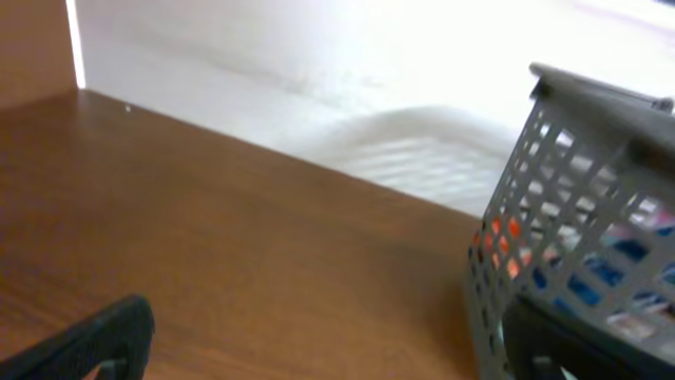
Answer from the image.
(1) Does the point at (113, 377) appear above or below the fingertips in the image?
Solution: Below.
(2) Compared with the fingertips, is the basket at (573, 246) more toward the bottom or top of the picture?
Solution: Top.
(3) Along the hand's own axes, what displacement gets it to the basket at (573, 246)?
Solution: Right: 17.2 cm / down: 7.4 cm / forward: 13.5 cm.
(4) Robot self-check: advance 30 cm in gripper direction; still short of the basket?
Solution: No.
